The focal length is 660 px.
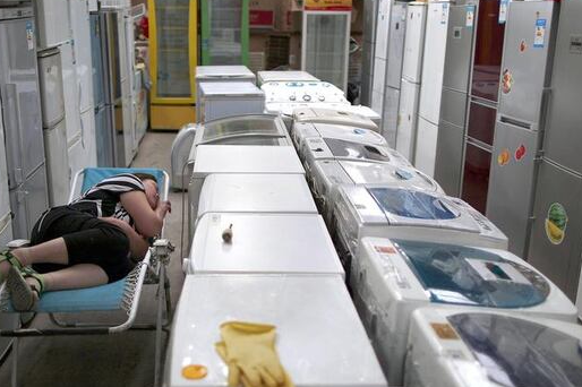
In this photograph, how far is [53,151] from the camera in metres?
4.11

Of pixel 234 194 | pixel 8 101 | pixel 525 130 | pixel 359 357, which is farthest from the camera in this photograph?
pixel 525 130

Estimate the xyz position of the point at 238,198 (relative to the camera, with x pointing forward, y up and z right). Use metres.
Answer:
(2.75, -0.02, -0.22)

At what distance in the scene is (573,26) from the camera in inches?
151

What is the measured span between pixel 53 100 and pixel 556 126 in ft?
10.2

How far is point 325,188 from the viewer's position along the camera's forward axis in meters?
3.12

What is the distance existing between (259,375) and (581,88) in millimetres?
3043

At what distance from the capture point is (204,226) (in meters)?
2.40

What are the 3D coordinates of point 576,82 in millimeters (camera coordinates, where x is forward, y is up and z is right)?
(3816, 637, 1637)

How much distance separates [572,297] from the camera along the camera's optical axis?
3.82 m

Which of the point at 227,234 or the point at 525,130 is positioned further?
the point at 525,130

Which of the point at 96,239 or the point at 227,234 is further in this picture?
the point at 96,239

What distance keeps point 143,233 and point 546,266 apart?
2.50 meters

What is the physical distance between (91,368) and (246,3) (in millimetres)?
6347

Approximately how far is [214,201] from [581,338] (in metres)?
1.49

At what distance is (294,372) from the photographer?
1538 mm

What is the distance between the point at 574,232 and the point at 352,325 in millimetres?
2535

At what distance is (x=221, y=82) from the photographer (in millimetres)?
5816

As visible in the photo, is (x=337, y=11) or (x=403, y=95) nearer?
(x=403, y=95)

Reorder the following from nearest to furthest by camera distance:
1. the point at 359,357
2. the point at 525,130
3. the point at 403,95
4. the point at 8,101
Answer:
the point at 359,357 → the point at 8,101 → the point at 525,130 → the point at 403,95

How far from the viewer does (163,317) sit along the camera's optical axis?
141 inches

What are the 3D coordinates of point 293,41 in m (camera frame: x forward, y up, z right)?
(10.95, 2.51, 0.04)

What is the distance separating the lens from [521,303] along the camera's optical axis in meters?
1.89
